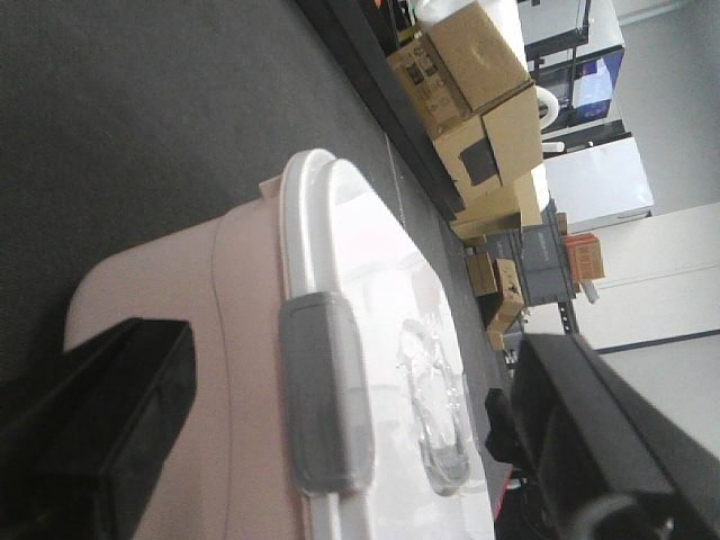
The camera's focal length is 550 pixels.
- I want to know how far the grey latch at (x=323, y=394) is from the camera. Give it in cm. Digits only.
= 20.5
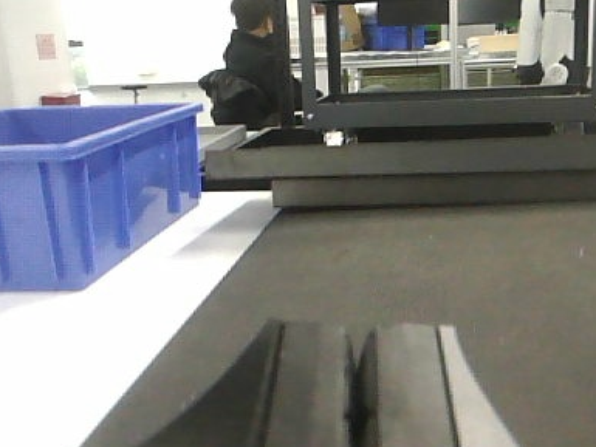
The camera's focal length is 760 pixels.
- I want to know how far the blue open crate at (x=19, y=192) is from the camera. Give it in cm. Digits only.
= 80.8
